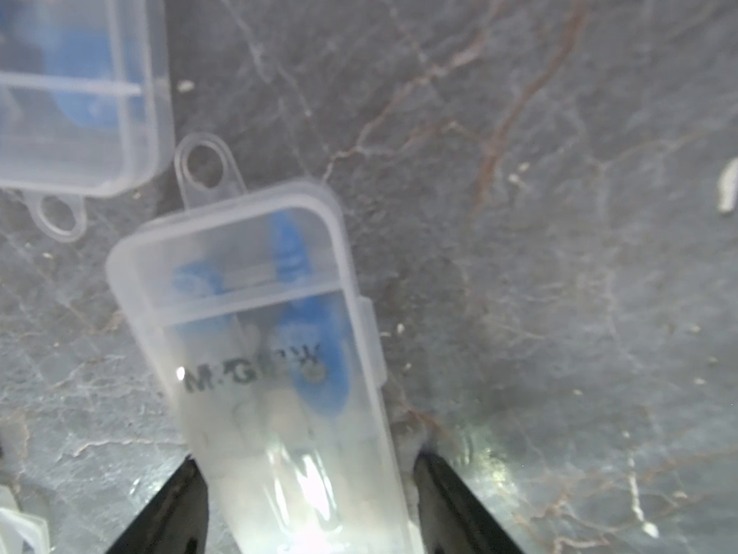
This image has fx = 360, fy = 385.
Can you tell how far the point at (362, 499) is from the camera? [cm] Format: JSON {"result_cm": 10.1}
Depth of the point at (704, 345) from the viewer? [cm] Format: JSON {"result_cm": 8.8}
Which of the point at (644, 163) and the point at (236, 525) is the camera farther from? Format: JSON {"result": "point at (236, 525)"}
